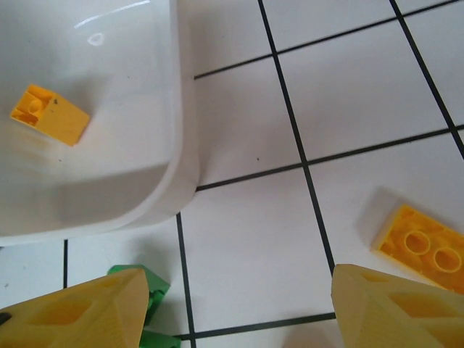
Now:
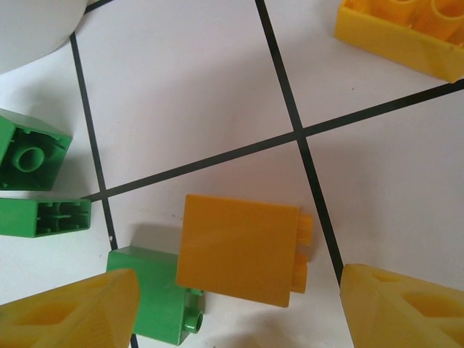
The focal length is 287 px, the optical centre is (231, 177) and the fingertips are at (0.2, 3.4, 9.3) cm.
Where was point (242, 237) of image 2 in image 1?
out of view
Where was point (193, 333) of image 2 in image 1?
out of view
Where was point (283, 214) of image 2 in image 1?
out of view
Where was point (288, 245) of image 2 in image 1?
out of view
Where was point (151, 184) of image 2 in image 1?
[233, 334]
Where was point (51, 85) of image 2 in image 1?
[157, 242]
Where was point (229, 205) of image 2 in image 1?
out of view
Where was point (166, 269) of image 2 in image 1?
out of view
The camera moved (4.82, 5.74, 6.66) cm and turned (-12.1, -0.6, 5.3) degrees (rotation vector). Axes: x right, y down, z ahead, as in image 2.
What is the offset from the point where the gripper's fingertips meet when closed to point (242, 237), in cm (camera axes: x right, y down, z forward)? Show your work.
In image 1: out of view, so can't triangulate
Depth ≈ 9.7 cm
Right of the camera = (x - centre x) * depth / focal length = (242 - 231) * 9.7 / 287 = 0.4 cm
Down from the camera = (y - centre y) * depth / focal length = (237 - 177) * 9.7 / 287 = 2.0 cm
Offset = (right, down, depth) - fingertips = (0.4, 2.0, 9.7) - (0.2, 3.4, 9.3) = (0.2, -1.4, 0.4) cm
Between the fingers? maybe
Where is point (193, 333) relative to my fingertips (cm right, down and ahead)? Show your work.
In image 1: out of view, so can't triangulate
Depth ≈ 11.9 cm
Right of the camera = (x - centre x) * depth / focal length = (193 - 231) * 11.9 / 287 = -1.6 cm
Down from the camera = (y - centre y) * depth / focal length = (333 - 177) * 11.9 / 287 = 6.5 cm
Offset = (right, down, depth) - fingertips = (-1.6, 6.5, 11.9) - (0.2, 3.4, 9.3) = (-1.8, 3.1, 2.6) cm
Between the fingers? no
